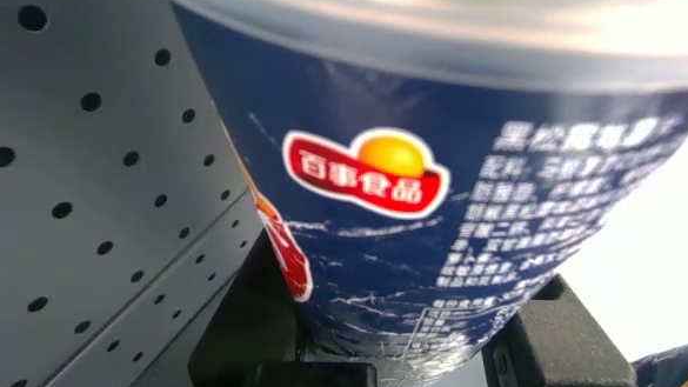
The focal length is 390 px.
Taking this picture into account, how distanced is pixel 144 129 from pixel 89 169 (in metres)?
0.020

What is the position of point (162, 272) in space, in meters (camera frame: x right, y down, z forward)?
(-0.079, 0.035, 0.170)

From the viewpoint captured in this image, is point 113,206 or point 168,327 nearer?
point 113,206

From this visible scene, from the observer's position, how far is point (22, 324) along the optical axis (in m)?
0.125

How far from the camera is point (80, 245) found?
0.128 meters

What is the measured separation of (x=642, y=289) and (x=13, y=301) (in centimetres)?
31.3

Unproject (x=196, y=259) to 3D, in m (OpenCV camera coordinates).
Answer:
(-0.070, 0.032, 0.185)

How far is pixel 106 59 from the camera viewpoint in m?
0.108

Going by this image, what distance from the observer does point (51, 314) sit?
132 millimetres

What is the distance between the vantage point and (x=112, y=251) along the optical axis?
0.462 feet

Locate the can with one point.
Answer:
(451, 220)

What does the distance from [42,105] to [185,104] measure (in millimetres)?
44

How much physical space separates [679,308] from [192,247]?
286 mm

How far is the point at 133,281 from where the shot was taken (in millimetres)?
157

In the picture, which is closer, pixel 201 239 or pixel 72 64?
pixel 72 64

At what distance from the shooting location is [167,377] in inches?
7.76

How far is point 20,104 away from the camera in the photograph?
0.096 metres

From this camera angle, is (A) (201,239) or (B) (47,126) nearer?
(B) (47,126)
